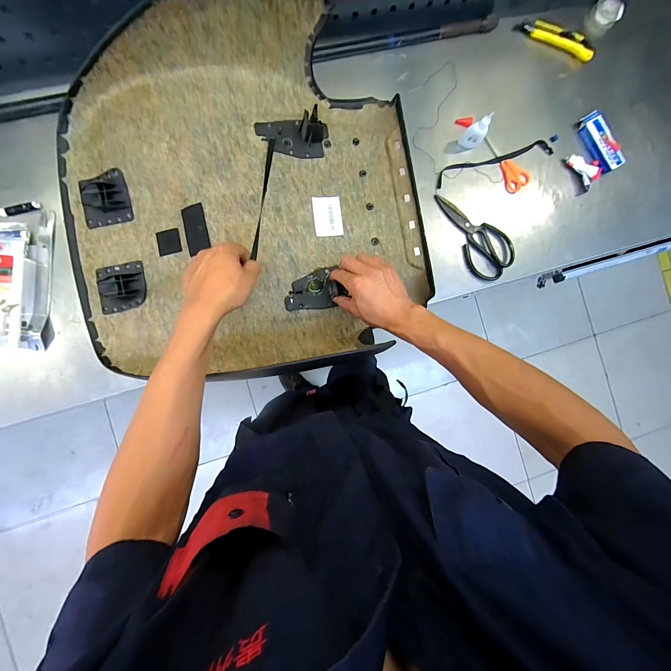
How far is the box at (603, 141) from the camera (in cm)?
63.8
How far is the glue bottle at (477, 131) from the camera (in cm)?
57.5
